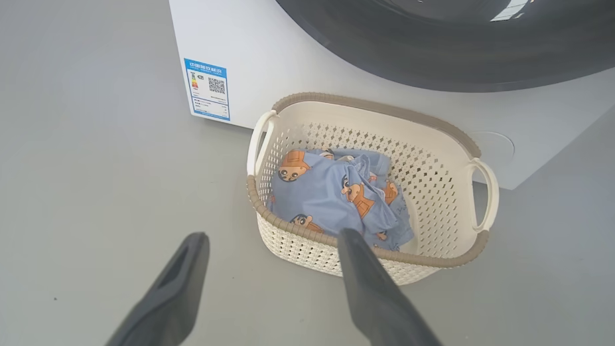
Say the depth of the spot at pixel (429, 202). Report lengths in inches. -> 19.6in
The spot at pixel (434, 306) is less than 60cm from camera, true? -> yep
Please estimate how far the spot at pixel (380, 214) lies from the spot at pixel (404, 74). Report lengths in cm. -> 17.3cm
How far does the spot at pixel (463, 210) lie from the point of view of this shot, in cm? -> 42.5cm
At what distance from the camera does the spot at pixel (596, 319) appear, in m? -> 0.481m
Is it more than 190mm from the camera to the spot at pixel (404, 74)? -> yep
